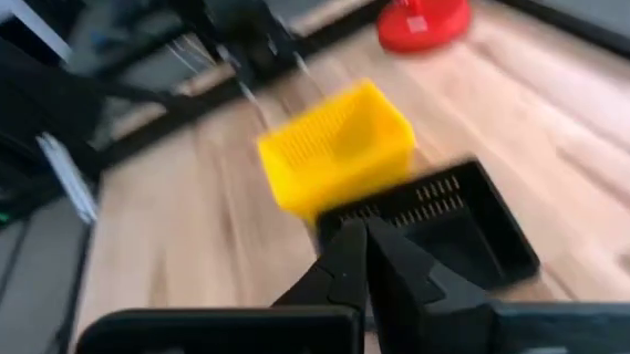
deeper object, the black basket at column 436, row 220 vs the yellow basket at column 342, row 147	the yellow basket
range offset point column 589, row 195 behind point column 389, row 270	23.8cm
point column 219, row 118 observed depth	64.6cm
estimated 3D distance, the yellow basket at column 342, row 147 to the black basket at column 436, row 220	15.4cm
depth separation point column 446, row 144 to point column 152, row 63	54.5cm
